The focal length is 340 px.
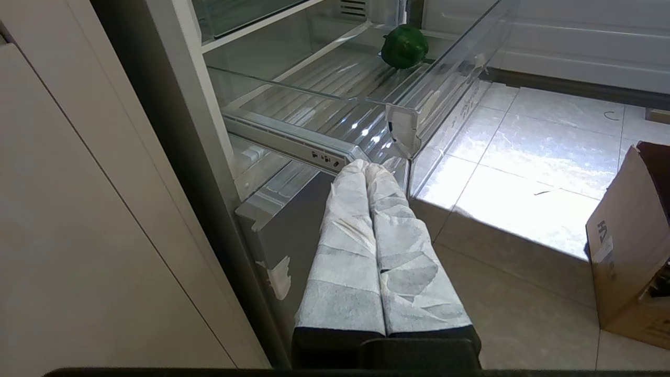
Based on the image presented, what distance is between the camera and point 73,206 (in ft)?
1.082

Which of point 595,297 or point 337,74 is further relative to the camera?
point 595,297

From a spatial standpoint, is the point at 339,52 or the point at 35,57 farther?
the point at 339,52

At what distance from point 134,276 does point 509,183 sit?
162.0cm

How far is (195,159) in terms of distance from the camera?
43.1 centimetres

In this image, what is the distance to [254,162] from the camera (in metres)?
0.503

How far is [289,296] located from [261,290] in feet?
0.172

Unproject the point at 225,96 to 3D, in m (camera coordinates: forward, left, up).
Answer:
(0.469, 0.151, 0.134)

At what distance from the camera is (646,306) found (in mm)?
936

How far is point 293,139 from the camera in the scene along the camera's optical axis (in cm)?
43.2

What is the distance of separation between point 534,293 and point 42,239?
4.449 feet

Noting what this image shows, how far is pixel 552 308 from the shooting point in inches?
45.37

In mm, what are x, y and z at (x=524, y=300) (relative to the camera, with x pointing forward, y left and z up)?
(1182, -664, -376)

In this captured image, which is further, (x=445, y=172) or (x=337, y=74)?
(x=445, y=172)

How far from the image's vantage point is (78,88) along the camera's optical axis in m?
0.296

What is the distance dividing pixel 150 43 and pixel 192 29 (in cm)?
4.4

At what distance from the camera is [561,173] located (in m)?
1.645
